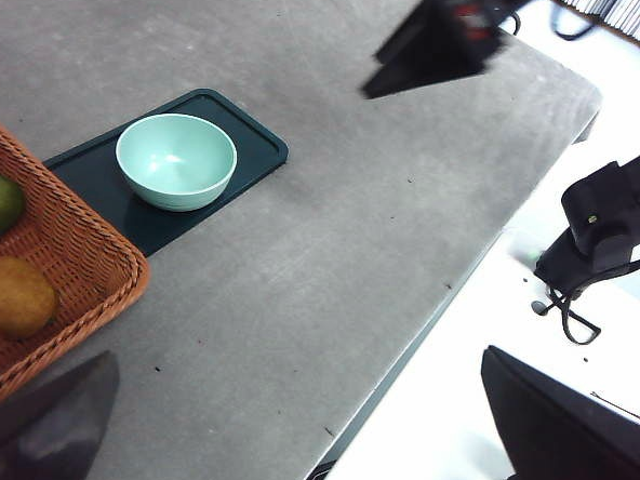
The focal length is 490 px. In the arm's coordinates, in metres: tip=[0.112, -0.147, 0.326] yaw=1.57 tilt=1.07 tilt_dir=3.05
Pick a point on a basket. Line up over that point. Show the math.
Basket: pixel (97, 272)
Going straight down, the gripper lands: below the picture
Error right in the picture ≈ -0.145 m
Error up in the picture ≈ 0.212 m
Picture right, in the arm's axes = (cos(yaw), sin(yaw)) = (cos(1.57), sin(1.57)) = (0.001, 1.000)
Picture up, in the arm's axes = (-sin(yaw), cos(yaw)) = (-1.000, 0.001)
Move = error right · picture right + error up · picture up = -0.145 · (0.001, 1.000) + 0.212 · (-1.000, 0.001) = (-0.212, -0.145) m
New position = tip + move = (0.112, -0.147) + (-0.212, -0.145) = (-0.100, -0.292) m
Distance to move = √((-0.212)² + (-0.145)²) = 0.257 m
Lined up to begin with (within 0.02 m)? 0.257 ≥ 0.02, so no
